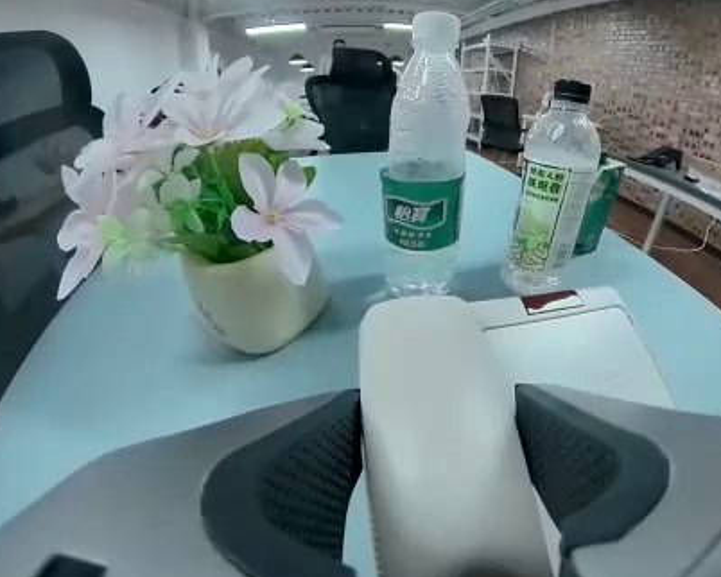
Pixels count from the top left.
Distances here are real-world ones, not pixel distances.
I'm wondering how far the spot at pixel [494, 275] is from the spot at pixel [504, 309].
149 mm
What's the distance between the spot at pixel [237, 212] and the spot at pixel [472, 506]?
156 mm
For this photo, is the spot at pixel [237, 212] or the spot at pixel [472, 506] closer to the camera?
The spot at pixel [472, 506]
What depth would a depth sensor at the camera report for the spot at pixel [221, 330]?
210 mm
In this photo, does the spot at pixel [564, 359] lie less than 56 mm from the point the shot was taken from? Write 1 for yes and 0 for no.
0
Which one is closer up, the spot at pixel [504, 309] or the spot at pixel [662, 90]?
The spot at pixel [504, 309]
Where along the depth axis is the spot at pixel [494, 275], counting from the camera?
258 mm
